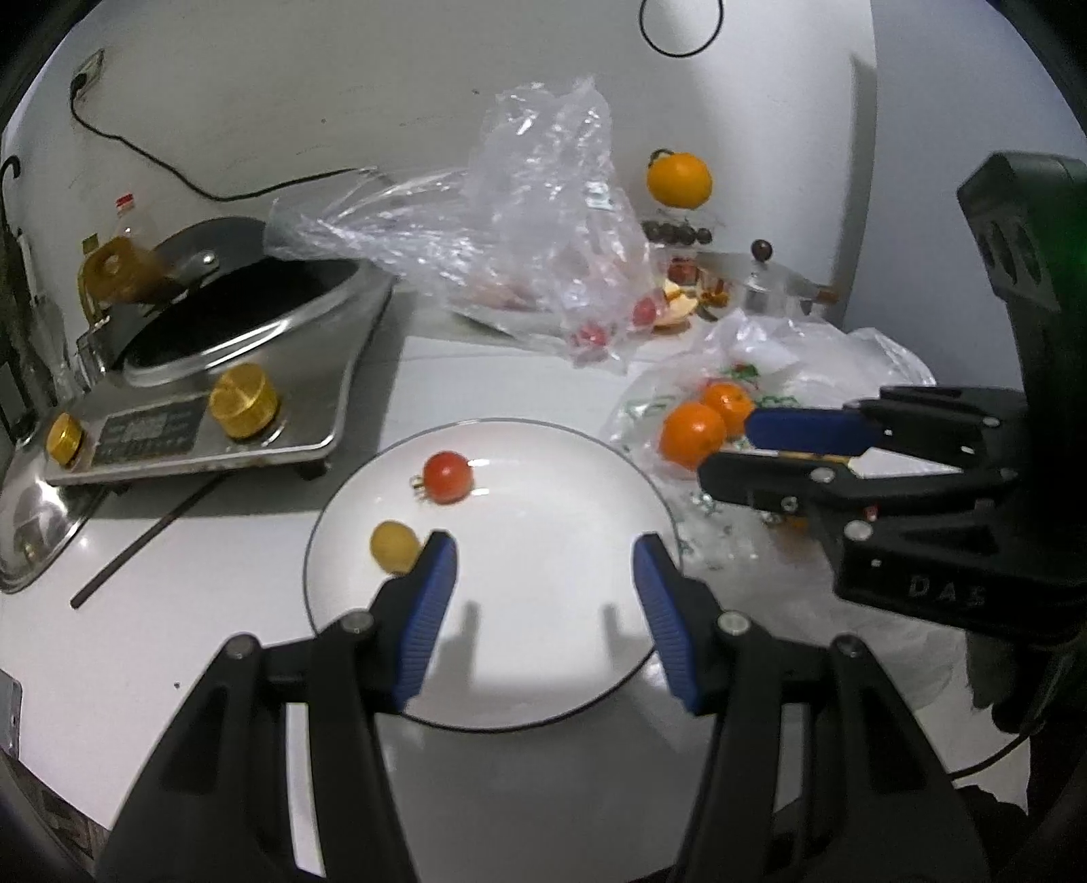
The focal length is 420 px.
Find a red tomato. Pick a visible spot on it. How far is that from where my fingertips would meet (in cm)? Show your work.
Where the fingertips would meet: at (540, 547), depth ≈ 13.1 cm
Red tomato: at (447, 473), depth ≈ 22.2 cm
Forward = object depth - fingertip depth = 22.2 - 13.1 = 9.1 cm
Right of the fingertips ≈ -5.1 cm
Down from the fingertips ≈ -1.6 cm
Total distance = √(forward² + right² + down²) = √(9.1² + (-5.1)² + (-1.6)²) = 10.6 cm
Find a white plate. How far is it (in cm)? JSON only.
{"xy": [545, 627], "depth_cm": 17.4}
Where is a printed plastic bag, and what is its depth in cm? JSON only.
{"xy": [530, 243], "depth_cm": 33.3}
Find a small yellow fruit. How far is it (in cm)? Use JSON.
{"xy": [394, 544], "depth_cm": 18.4}
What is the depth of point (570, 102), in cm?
28.9
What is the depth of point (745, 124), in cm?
53.4
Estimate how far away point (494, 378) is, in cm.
35.6
